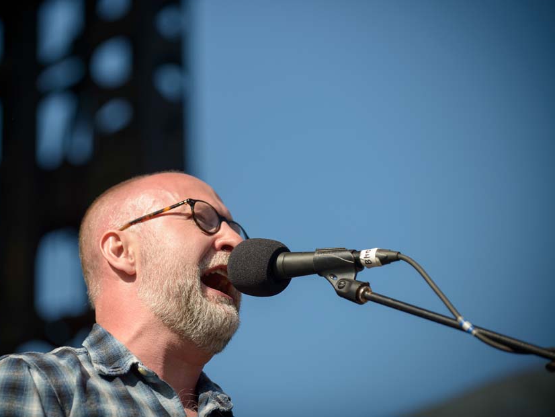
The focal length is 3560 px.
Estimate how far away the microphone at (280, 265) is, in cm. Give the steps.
Edge pixels: (228, 260), (398, 260)
Actual size parallel to the image plane: about 17.3 cm
Size in pixels = 398 - 228 = 170 px
Depth = focal length * actual size / size in pixels = 3560 * 17.3 / 170 = 362.3 cm
